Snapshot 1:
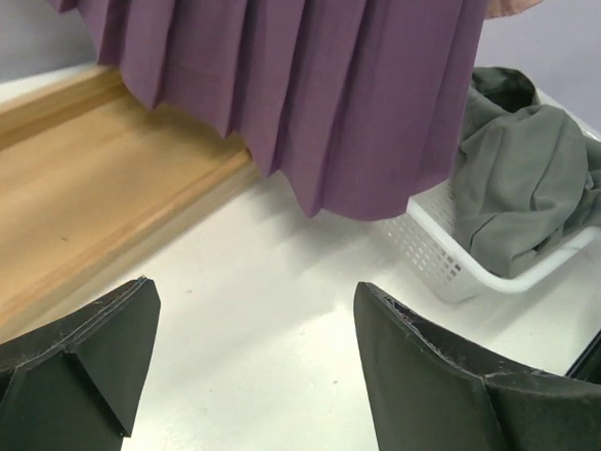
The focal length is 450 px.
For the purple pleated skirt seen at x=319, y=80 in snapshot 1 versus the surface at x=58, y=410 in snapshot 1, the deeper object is the purple pleated skirt seen at x=319, y=80 in snapshot 1.
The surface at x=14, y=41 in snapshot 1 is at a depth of 57.5cm.
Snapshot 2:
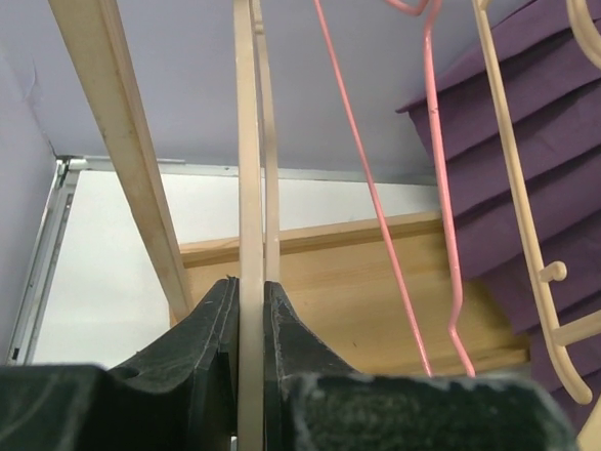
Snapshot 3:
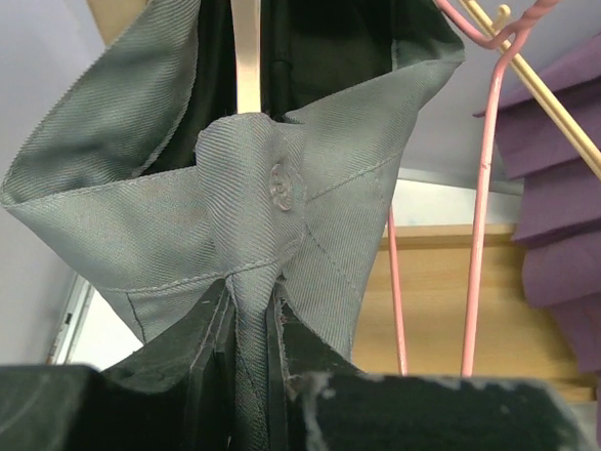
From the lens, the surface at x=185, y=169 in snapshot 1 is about 53.9cm away.
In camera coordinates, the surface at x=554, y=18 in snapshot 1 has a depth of 69.6cm.
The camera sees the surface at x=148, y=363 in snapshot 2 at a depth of 7.7cm.
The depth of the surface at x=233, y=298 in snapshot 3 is 11.9cm.
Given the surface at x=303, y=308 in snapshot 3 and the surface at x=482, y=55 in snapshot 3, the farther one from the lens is the surface at x=482, y=55 in snapshot 3.
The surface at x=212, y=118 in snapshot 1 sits 50.1cm from the camera.
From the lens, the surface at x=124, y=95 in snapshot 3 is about 13.5cm away.
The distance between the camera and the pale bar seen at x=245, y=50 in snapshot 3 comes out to 13.9cm.
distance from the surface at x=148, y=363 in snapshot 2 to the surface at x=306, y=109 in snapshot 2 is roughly 62.6cm
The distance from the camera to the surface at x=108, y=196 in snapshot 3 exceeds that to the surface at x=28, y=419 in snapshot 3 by 9.6cm.
